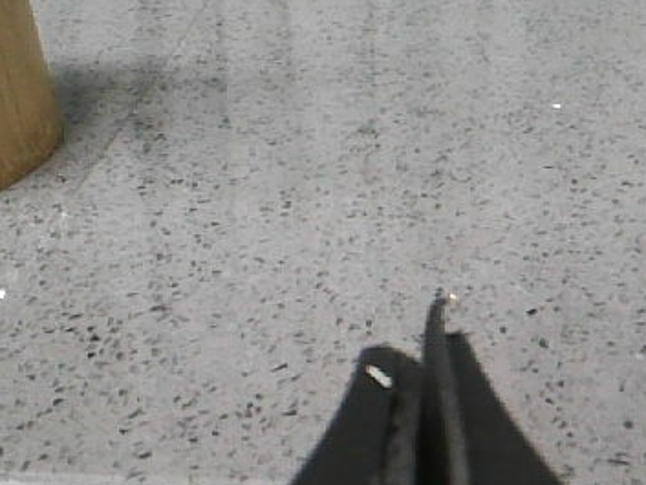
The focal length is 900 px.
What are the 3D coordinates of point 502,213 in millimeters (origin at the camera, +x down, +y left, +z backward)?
(-8, -51, -255)

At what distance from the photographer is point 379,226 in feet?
0.835

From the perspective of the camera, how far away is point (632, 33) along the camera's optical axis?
0.347m

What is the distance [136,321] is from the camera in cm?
22.9

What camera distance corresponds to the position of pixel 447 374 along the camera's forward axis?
0.336ft

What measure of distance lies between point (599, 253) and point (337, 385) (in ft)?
0.268

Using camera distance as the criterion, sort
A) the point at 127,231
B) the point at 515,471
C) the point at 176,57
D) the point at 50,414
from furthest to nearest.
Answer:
the point at 176,57 > the point at 127,231 > the point at 50,414 > the point at 515,471

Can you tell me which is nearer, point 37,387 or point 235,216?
point 37,387

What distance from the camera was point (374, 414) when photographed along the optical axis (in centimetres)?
9.5

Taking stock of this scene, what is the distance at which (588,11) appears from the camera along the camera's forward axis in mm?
369

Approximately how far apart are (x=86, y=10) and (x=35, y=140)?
0.137 m

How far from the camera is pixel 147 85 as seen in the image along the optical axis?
13.32 inches

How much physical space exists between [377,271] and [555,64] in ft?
0.458

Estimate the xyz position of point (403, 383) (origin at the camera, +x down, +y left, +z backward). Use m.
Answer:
(0.016, -0.009, -0.101)

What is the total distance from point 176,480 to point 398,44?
0.215 m

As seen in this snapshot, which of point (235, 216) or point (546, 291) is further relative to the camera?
point (235, 216)

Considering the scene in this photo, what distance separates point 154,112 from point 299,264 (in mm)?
107

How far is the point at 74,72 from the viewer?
35.1cm

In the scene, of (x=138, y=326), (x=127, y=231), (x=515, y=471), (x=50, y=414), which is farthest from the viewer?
(x=127, y=231)

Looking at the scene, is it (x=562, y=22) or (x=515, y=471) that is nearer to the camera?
(x=515, y=471)

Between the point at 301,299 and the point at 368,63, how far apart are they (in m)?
0.141

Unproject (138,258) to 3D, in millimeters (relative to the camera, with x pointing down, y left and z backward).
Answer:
(4, 50, -250)

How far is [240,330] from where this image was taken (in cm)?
22.4
